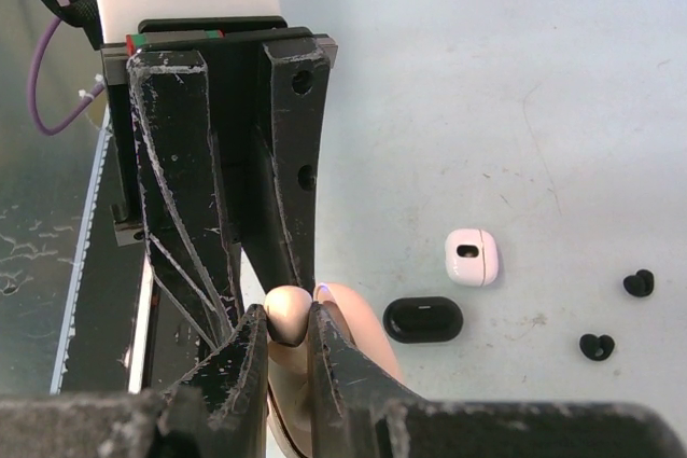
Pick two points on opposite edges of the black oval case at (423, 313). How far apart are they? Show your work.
Physical size ≈ 3.8 cm
Endpoints: (423, 297), (423, 343)
Size in pixels = 343 − 297 = 46 px
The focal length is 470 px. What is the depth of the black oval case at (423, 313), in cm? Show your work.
Depth = focal length × physical size / size in pixels = 470 × 3.8 / 46 = 38.8 cm
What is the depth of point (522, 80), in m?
0.516
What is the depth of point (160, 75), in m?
0.129
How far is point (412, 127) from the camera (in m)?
0.497
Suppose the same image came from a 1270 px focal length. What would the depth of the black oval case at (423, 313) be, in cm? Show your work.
Depth = focal length × physical size / size in pixels = 1270 × 3.8 / 46 = 104.9 cm
